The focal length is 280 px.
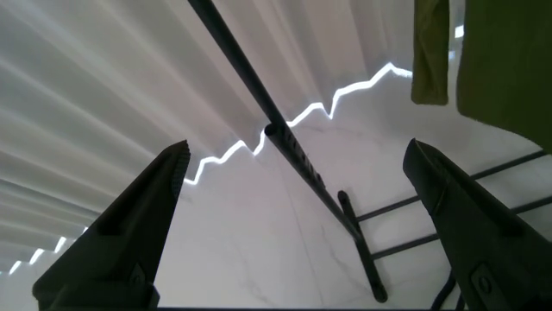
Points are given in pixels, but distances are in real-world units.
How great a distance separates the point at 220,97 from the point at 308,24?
0.449m

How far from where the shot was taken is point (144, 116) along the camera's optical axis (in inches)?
45.70

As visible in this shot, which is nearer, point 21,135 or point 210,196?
point 21,135

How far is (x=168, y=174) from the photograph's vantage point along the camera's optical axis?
18.3 cm

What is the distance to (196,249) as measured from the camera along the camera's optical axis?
127.9 cm

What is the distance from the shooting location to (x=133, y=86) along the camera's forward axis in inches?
40.53

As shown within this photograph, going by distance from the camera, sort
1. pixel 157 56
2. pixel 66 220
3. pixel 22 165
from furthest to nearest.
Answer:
1. pixel 66 220
2. pixel 22 165
3. pixel 157 56

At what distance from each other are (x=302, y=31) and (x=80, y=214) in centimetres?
140.8

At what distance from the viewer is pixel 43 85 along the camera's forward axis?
2.989ft

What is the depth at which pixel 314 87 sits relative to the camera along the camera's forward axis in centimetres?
125.4

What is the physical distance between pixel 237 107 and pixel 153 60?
40.8cm

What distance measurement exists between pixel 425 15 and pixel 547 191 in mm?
763

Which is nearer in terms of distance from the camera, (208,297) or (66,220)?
(208,297)

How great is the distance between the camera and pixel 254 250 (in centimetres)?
116.1

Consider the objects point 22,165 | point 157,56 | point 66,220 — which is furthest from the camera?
point 66,220

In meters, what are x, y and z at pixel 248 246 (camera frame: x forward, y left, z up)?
(1.181, 0.103, -0.374)

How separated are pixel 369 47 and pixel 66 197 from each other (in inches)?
60.92

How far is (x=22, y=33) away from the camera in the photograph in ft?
2.625

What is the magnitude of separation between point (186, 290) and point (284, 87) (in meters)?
0.980

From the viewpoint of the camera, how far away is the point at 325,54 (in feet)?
3.857

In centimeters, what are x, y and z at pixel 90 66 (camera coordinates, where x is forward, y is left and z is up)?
(93.2, 61.5, 31.1)

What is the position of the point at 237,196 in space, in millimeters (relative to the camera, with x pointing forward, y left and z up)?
(1323, 168, -182)

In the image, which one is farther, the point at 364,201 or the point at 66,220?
the point at 66,220
